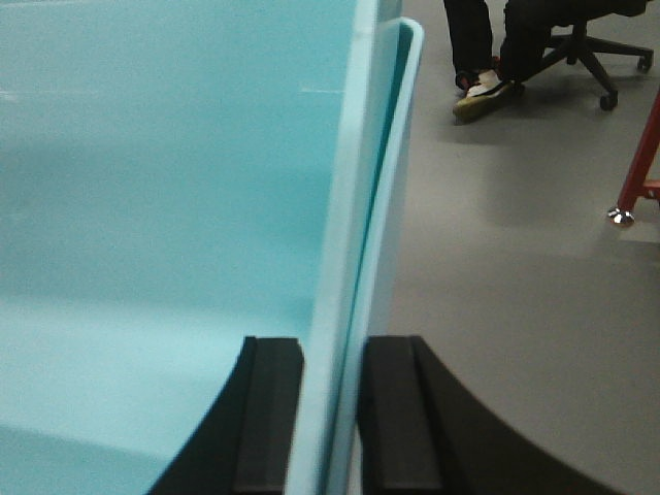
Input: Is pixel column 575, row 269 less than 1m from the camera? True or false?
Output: False.
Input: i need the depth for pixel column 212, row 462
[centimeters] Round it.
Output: 7cm.
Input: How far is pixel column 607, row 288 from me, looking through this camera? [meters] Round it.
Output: 1.37m.
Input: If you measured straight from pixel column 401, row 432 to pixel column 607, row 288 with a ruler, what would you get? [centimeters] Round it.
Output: 148cm.
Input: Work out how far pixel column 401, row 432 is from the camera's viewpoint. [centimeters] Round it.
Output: 8cm.
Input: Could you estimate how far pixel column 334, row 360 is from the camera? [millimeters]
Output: 103mm.
